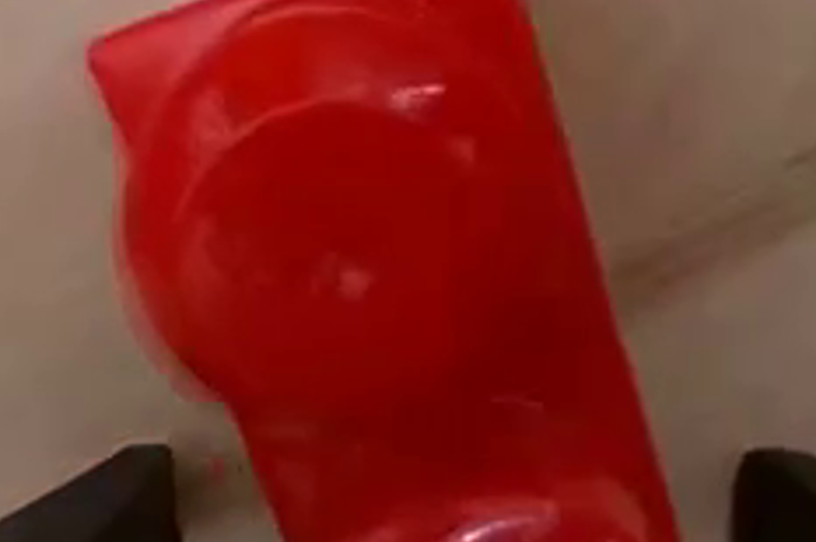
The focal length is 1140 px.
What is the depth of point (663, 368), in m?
0.102
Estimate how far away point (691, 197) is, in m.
0.096
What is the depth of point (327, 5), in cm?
7.0
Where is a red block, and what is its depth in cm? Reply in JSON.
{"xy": [355, 239], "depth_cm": 6.4}
